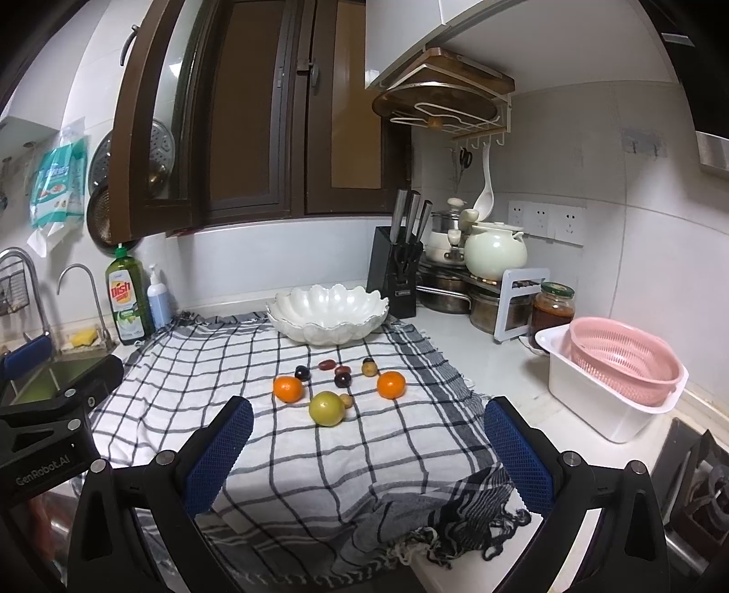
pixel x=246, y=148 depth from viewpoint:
72.4 cm
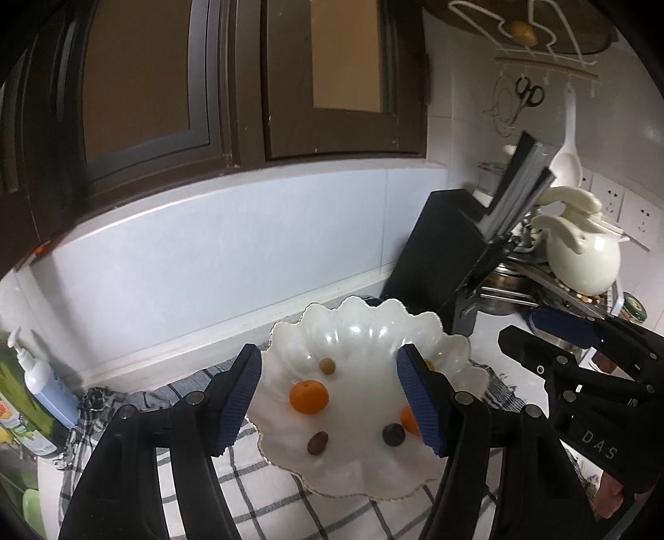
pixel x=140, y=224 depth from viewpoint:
23.1 cm
